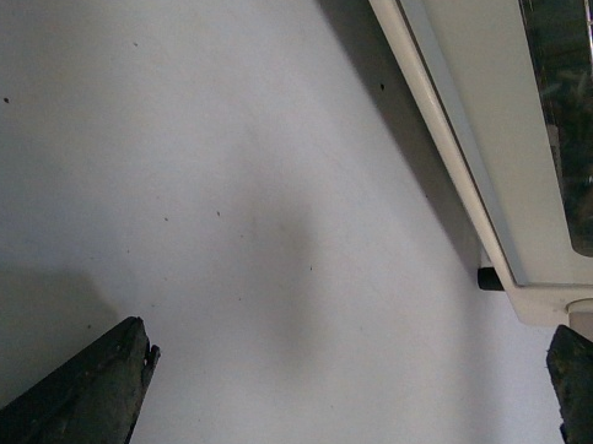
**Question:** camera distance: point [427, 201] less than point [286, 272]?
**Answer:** no

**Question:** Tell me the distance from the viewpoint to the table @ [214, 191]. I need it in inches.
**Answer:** about 5.2 inches

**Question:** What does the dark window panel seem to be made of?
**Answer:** Glass or clear plastic

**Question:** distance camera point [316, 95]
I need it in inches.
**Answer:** about 7.3 inches

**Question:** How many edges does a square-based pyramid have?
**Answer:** Eight

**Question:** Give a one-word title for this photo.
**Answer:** Countertop

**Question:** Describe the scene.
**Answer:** A pale, smooth surface dotted with small dark specks fills most of the view. At the upper right is part of a whitish appliance with a dark, reflective window and a short black foot. Dark, worn gripper fingers show at the lower left and right edges.

